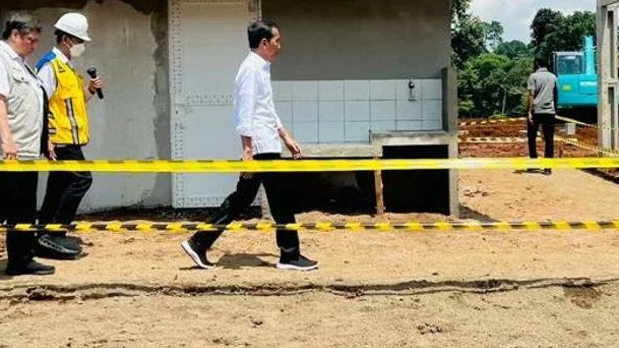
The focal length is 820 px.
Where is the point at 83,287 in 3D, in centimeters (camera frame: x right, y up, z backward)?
(-146, -73, -546)

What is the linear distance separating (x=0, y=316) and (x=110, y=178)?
3759mm

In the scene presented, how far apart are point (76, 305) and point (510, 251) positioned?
350 centimetres

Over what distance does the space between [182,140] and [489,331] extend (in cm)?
467

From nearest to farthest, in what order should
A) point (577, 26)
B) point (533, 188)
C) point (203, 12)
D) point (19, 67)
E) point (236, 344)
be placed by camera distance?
point (236, 344)
point (19, 67)
point (203, 12)
point (533, 188)
point (577, 26)

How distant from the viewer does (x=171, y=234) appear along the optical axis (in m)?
7.87

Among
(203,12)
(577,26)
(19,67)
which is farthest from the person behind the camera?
(577,26)

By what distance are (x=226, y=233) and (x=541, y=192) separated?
16.5 feet

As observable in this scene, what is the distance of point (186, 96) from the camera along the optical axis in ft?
27.7

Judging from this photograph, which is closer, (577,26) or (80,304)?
(80,304)

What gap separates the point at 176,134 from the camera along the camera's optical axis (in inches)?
334

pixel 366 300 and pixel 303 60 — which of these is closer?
pixel 366 300

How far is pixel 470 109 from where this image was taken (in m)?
42.5

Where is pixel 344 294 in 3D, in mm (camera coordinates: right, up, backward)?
(223, -763, -5316)

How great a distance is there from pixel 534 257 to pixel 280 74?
328 centimetres

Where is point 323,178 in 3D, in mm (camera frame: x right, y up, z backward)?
(155, -45, -8876)

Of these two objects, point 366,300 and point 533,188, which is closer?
point 366,300

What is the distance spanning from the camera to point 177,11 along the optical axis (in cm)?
837

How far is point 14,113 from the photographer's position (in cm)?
550

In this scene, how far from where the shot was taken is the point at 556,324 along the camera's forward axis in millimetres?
4729

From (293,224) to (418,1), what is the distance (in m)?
3.71

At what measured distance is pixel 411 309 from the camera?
499 centimetres

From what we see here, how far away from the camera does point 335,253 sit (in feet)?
22.0
